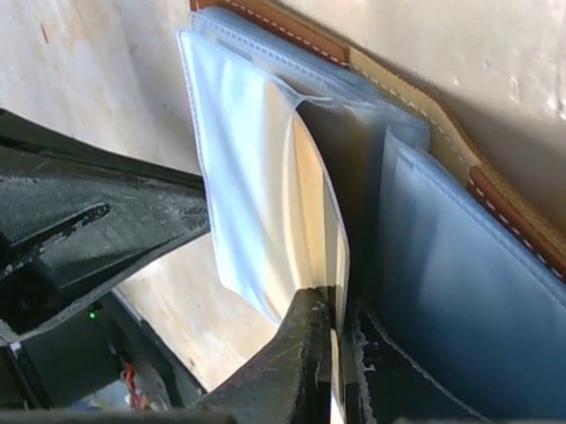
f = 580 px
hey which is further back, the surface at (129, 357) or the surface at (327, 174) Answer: surface at (129, 357)
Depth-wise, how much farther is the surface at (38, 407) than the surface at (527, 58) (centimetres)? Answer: 32.2
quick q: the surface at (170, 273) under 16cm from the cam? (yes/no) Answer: no
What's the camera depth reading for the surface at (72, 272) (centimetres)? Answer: 20.0
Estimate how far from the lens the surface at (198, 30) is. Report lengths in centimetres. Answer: 15.0
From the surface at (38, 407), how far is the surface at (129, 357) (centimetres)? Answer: 6.4
